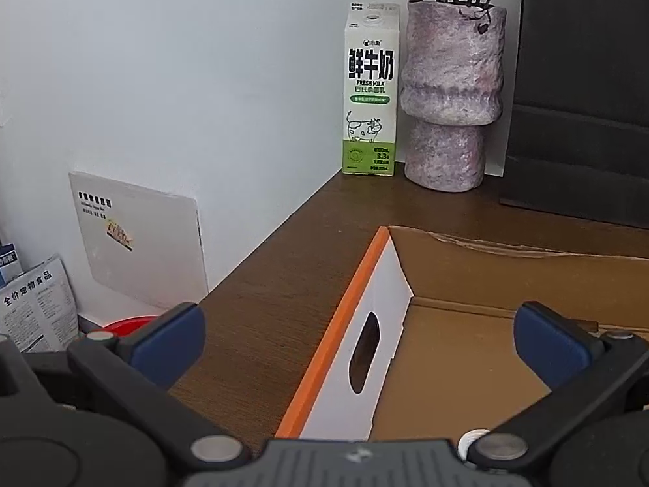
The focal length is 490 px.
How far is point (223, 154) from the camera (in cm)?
90.2
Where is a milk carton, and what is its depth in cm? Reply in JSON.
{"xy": [373, 25], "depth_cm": 62.3}
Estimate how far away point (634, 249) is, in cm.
51.4
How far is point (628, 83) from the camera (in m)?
0.518
